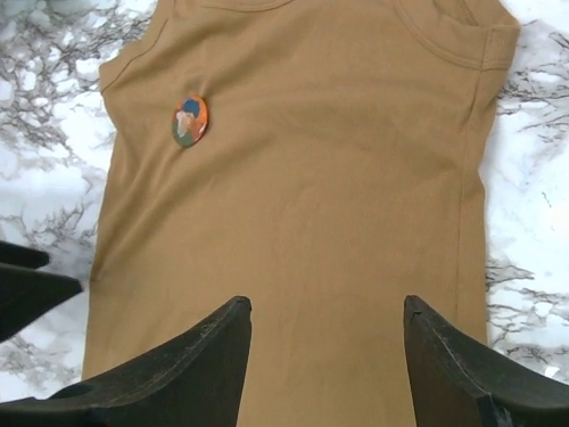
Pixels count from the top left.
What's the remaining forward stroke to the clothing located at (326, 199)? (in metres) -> 0.162 metres
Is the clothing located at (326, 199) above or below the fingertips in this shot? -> above
